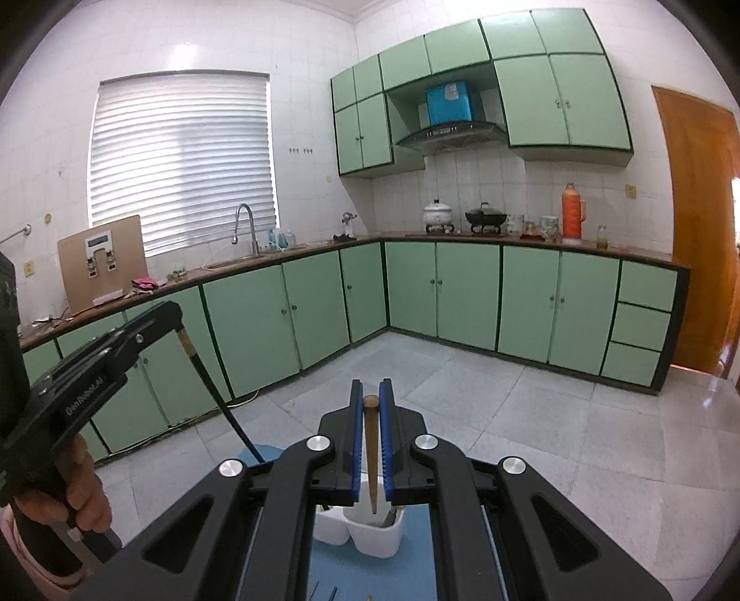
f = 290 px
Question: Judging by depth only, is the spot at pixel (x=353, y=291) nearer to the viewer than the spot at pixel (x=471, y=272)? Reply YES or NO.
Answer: NO

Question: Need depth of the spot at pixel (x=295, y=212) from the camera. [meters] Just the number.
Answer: 2.14

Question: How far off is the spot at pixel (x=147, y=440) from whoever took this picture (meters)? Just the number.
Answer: 1.09

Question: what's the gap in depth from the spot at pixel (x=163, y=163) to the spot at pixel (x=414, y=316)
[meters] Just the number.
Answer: 0.87

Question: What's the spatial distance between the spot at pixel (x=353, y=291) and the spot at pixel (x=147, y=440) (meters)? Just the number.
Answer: 1.68

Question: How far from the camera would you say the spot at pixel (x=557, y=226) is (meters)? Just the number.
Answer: 1.33

